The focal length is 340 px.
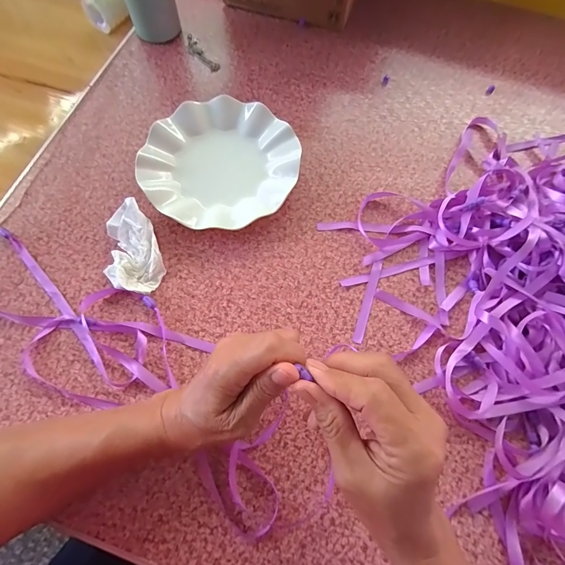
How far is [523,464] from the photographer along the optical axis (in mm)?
310

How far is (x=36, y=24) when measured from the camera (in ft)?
1.73

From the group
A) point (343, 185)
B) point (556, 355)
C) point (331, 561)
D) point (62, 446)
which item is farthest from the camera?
point (343, 185)

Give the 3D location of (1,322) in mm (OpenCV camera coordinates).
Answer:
(-287, 40, 344)

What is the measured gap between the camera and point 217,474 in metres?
0.31

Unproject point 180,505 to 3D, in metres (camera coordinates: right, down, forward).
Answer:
(-0.088, 0.191, 0.299)

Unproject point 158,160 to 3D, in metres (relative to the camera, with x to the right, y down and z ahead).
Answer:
(-0.148, -0.146, 0.393)

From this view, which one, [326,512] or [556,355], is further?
[556,355]

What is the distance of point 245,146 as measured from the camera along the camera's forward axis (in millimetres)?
416

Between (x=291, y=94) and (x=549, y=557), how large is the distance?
0.56 meters

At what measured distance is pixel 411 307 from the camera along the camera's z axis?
0.36 m

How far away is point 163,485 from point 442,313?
12.40 inches

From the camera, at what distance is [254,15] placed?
494 millimetres

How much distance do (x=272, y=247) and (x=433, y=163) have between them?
238 millimetres

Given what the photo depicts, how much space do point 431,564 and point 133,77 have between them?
0.59 m

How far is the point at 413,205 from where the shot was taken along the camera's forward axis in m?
0.41

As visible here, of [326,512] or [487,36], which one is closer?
[326,512]

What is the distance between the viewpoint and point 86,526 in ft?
0.95

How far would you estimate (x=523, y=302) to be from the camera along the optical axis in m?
0.36

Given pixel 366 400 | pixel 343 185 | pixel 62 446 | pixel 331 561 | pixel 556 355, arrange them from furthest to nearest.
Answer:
pixel 343 185
pixel 556 355
pixel 331 561
pixel 62 446
pixel 366 400

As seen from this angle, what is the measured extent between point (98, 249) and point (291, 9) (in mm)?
434

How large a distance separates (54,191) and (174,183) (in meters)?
0.14

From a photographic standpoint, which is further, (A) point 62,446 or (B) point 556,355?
(B) point 556,355
